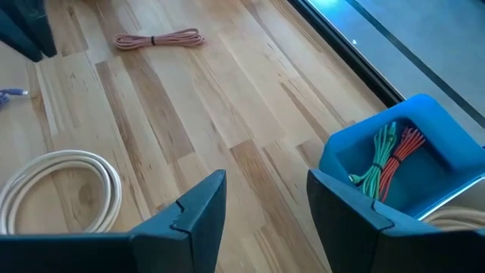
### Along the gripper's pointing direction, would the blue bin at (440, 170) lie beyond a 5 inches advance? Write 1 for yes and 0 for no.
1

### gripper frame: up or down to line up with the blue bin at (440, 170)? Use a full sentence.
In the end effector's frame, pointing straight at the blue bin at (440, 170) requires the gripper to move down.

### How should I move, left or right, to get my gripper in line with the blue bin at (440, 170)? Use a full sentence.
In this image, the blue bin at (440, 170) sits on the gripper's right.

